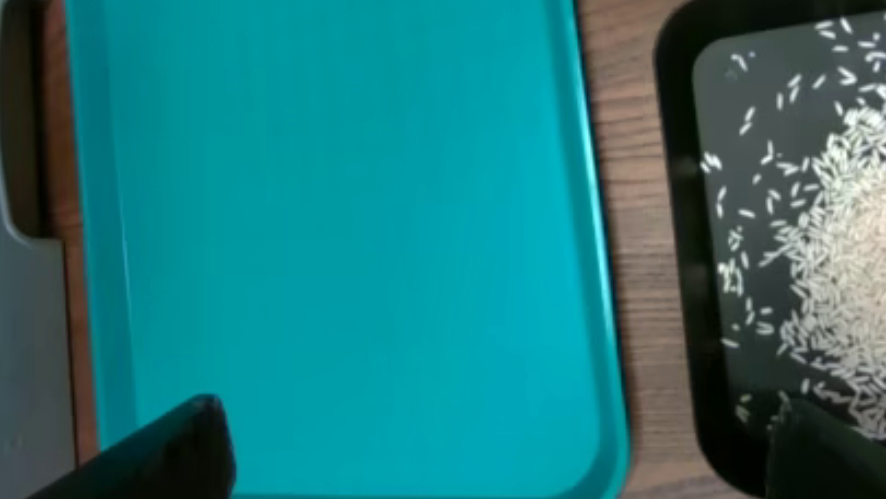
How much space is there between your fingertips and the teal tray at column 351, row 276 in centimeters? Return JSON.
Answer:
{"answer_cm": 27.6}
